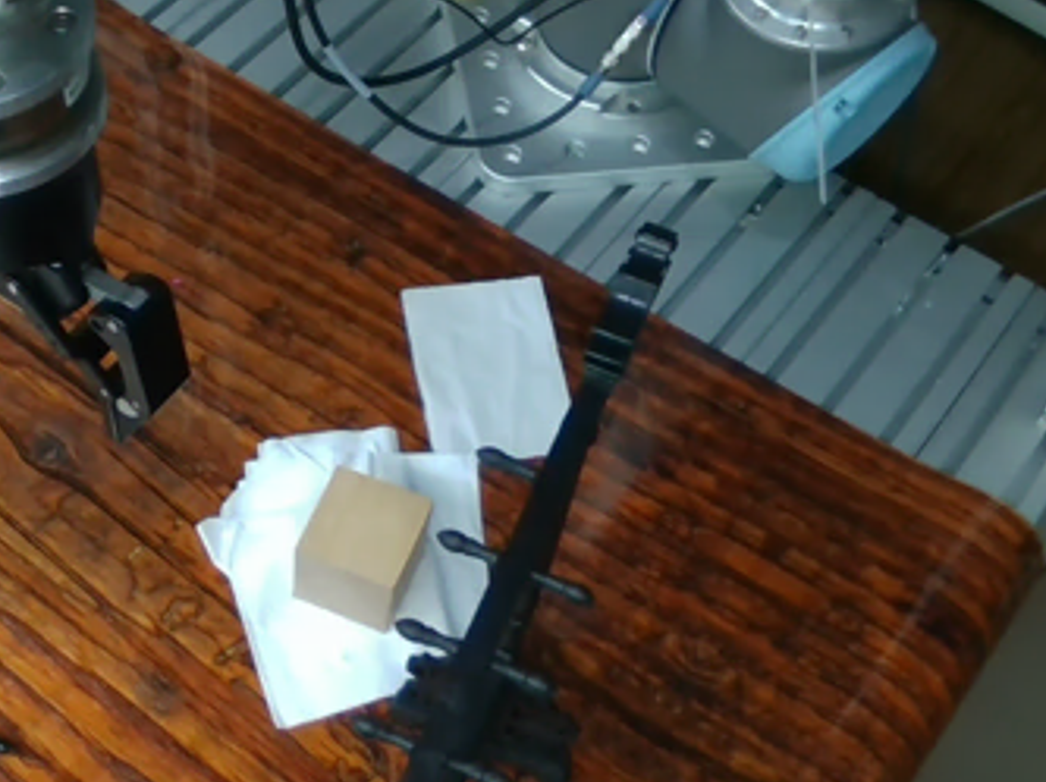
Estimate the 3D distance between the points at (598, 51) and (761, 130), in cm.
14.1
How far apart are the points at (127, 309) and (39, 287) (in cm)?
4.4
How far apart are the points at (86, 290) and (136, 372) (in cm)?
3.6
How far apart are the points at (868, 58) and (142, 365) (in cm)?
51.7
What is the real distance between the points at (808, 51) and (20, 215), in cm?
52.6
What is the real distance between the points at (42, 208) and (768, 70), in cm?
52.0
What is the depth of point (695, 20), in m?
0.892
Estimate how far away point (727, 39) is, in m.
0.865
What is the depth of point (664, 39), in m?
0.911
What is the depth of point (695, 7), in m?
0.890
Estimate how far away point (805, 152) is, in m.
0.873
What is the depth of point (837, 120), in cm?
85.2
